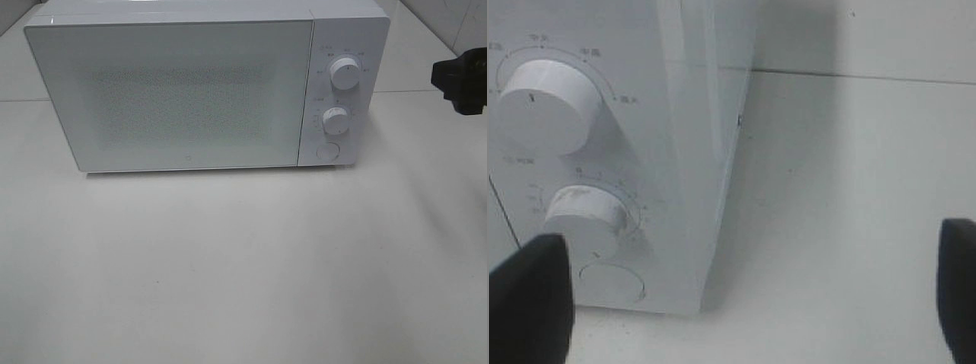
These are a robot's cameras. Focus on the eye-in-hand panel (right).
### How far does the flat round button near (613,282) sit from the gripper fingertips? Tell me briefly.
The distance separating the flat round button near (613,282) from the fingertips is 23.7 cm.

